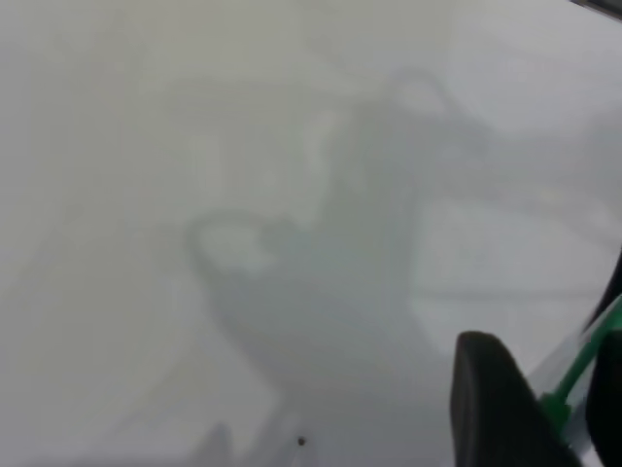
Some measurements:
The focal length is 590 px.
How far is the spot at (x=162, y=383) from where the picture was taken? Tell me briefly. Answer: I'd estimate 303 millimeters.
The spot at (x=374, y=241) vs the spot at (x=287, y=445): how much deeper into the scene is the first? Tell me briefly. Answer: 61 millimeters behind.
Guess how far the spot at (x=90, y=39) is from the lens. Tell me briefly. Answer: Approximately 365 millimeters.
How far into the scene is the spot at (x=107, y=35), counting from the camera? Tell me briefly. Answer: Looks like 370 millimeters.
